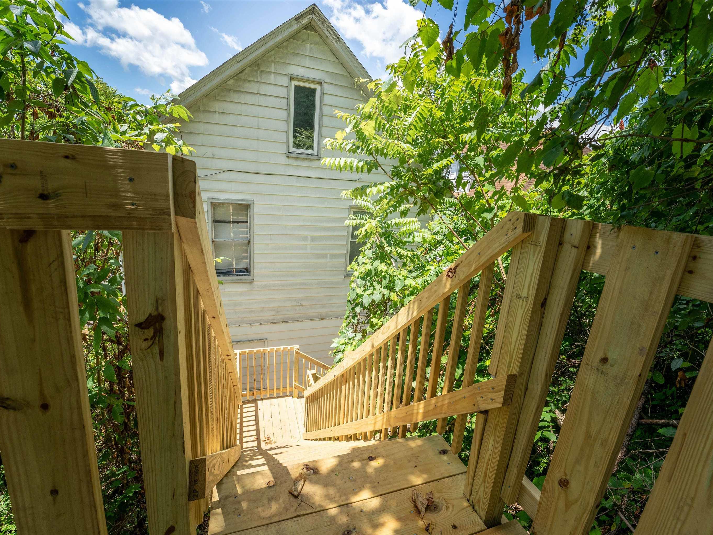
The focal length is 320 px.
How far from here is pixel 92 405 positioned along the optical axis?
6.88 ft

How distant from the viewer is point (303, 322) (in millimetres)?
6560

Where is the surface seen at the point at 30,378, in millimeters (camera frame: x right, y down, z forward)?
(-629, 214, 639)

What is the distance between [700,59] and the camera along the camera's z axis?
121cm

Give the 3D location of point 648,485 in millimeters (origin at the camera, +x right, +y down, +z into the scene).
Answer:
(1433, 1069, 1548)

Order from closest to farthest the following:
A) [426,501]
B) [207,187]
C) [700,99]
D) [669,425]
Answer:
[700,99], [426,501], [669,425], [207,187]

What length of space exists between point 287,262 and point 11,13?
4.68 metres

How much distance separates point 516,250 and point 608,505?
64.7 inches

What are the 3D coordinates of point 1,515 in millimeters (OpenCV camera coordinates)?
(-2255, 1579, 2110)

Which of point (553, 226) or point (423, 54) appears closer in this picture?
point (553, 226)

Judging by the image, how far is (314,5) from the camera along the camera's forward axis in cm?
522

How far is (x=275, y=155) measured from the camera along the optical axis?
5.72 m

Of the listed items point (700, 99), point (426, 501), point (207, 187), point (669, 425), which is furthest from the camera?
point (207, 187)

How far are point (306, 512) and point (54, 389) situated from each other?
105 cm

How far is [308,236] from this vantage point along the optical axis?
6192mm

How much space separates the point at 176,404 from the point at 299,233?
5516 millimetres

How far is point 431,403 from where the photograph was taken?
1.58 m

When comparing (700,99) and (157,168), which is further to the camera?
(700,99)

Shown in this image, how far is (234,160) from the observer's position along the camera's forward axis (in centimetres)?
552

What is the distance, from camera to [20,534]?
682 mm

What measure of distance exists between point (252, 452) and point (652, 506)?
234 centimetres

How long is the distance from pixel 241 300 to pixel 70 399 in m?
5.61

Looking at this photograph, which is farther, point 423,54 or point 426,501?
point 423,54
